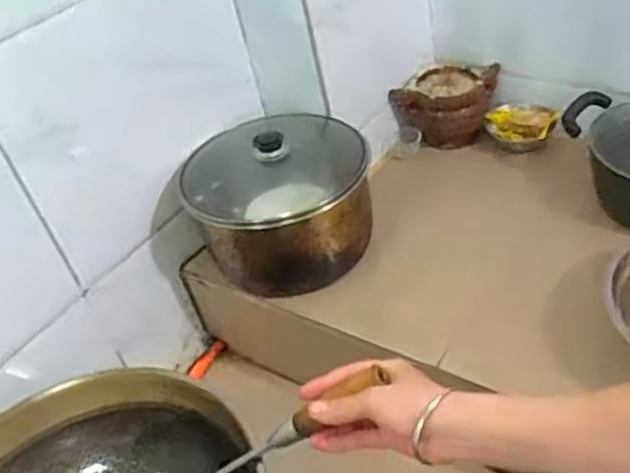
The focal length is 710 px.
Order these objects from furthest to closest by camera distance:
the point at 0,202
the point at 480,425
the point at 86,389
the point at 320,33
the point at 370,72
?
the point at 370,72 > the point at 320,33 > the point at 0,202 > the point at 86,389 > the point at 480,425

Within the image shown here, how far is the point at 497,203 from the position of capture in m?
1.033

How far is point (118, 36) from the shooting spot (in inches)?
32.38

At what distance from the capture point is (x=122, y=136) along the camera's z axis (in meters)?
0.879

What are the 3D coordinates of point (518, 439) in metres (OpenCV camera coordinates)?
(0.147, 0.146, 0.508)

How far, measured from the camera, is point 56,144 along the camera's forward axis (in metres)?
0.814

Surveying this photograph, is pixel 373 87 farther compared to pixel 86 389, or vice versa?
pixel 373 87

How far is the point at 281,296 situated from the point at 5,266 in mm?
304

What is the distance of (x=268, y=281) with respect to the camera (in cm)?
88.7

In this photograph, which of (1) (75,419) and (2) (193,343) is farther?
(2) (193,343)

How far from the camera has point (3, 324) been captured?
894 mm

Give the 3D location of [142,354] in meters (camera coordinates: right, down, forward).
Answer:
(-0.224, 0.154, 1.012)

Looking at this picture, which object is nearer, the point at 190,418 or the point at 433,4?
the point at 190,418

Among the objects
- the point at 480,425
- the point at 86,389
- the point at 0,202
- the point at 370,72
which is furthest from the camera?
the point at 370,72

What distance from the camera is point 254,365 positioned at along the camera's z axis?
1053mm

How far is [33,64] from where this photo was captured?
0.751 metres

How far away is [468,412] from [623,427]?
11.4cm

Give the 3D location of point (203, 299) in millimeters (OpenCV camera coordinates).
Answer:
(-147, 83, 1015)

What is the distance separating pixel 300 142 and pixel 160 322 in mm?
306

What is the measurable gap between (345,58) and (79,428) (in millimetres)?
555

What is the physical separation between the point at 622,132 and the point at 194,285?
2.025 ft

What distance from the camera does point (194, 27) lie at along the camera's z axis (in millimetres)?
880

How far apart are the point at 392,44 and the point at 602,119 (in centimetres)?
34.4
